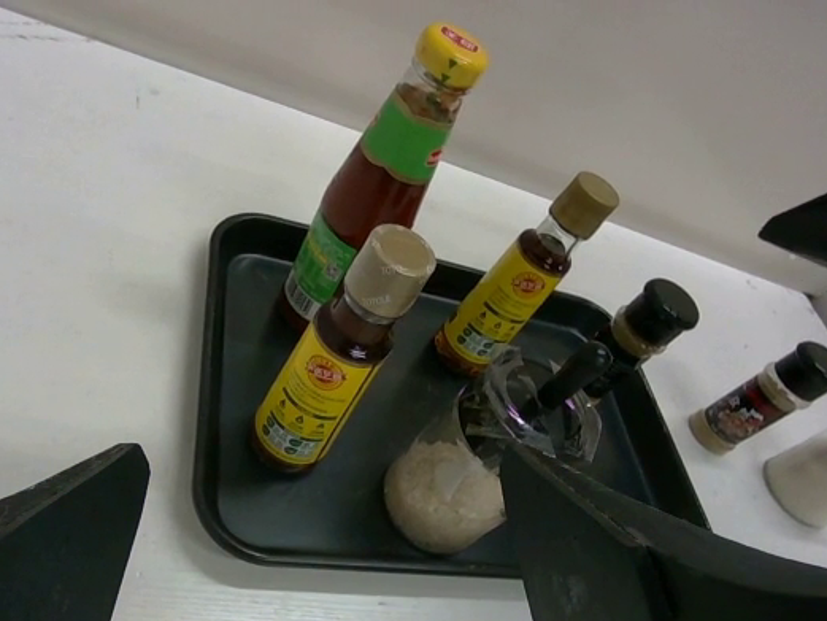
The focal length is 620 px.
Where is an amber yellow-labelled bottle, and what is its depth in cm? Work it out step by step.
Position in the image: (508, 294)
Edge pixels: (448, 364), (607, 182)
Size in the image = sqrt((607 - 448)^2 + (364 - 182)^2) = 242 px
Actual size: about 15.0 cm
Distance = focal length * actual size / size in the image = 620 * 15.0 / 242 = 38.4 cm
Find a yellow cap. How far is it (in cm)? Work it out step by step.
Position in the image: (450, 51)
Edge pixels: (420, 35), (481, 75)
Size in the image = sqrt((481 - 420)^2 + (75 - 35)^2) = 73 px
Actual size: about 3.2 cm
Distance = focal length * actual size / size in the image = 620 * 3.2 / 73 = 27.2 cm
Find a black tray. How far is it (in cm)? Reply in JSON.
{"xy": [323, 516], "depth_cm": 33.2}
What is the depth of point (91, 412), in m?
0.32
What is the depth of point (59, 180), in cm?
39.7
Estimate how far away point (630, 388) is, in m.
0.48
